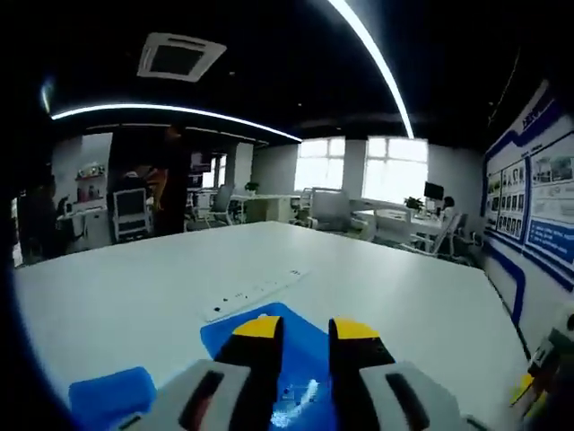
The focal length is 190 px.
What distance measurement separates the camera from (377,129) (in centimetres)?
383.8

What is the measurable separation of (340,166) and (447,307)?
15.632 ft

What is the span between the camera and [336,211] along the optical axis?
2.047m

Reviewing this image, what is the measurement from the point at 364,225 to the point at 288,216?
2529 millimetres

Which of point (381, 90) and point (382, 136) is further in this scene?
point (382, 136)

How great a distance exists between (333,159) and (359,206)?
55.95 inches

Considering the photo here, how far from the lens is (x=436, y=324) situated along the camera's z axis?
264 mm

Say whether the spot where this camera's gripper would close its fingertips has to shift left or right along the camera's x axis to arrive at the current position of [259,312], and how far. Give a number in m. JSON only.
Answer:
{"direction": "left", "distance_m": 0.052}

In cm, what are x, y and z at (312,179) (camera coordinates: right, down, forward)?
(33.0, -148.4, 506.0)

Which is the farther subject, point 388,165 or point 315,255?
point 388,165

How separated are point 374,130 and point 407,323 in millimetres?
4784

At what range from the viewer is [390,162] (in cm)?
398.7

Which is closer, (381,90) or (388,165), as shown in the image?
(381,90)

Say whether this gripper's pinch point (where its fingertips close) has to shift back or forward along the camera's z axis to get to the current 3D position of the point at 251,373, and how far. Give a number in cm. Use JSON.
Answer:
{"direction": "back", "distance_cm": 6.8}

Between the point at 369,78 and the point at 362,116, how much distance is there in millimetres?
1395

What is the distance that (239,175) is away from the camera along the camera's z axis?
16.952 feet

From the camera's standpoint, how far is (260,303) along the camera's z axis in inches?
13.15

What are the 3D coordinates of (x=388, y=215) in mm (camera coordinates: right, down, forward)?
(973, -190, 1924)

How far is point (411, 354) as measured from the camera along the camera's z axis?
0.206 metres

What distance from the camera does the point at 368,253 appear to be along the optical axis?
67.9 centimetres

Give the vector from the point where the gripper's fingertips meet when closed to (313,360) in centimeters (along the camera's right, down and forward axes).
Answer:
(1.9, 11.2, 7.8)

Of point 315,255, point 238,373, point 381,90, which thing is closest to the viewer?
point 238,373

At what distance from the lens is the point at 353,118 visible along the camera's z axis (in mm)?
3410

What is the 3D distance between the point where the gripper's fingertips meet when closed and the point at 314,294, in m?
0.272

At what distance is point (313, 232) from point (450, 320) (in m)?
0.760

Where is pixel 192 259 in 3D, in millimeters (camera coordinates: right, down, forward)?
(-317, 78, 486)

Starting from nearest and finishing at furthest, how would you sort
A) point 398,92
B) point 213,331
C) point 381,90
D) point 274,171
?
point 213,331 → point 398,92 → point 381,90 → point 274,171
